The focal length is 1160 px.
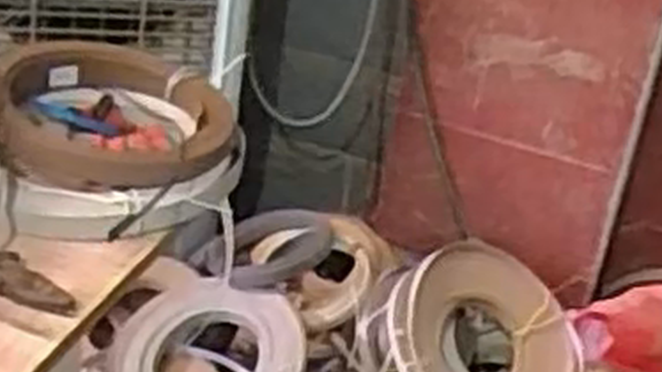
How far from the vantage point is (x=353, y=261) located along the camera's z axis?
1.928 m

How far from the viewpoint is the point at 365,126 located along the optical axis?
219.0cm

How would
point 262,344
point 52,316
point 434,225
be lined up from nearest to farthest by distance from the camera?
point 52,316
point 262,344
point 434,225

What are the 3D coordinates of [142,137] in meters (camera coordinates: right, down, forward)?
(-0.169, -0.044, 1.035)

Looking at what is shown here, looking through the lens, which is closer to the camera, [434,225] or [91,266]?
[91,266]

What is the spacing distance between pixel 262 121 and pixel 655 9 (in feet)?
2.625

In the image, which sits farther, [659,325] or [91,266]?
[659,325]

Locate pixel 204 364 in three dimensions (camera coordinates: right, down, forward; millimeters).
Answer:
(-195, 274, 1797)

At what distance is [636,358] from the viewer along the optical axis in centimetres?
181.8

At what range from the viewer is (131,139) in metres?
1.036

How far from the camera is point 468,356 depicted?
1.918 meters

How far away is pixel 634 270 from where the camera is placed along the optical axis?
2.077m

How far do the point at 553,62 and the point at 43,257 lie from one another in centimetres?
117.4

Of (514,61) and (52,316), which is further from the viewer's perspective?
(514,61)

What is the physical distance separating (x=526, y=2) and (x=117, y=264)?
3.733 ft

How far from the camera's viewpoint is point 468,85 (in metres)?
1.980

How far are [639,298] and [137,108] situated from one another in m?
1.127

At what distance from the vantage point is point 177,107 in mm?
1091

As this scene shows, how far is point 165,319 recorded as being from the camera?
1.920 metres

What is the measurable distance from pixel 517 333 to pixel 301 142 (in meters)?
0.623

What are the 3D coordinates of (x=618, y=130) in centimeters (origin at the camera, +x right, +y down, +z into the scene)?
(46.4, -9.0, 187.4)

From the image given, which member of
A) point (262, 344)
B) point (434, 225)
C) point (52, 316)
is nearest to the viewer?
point (52, 316)

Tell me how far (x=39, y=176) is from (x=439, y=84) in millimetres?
1134
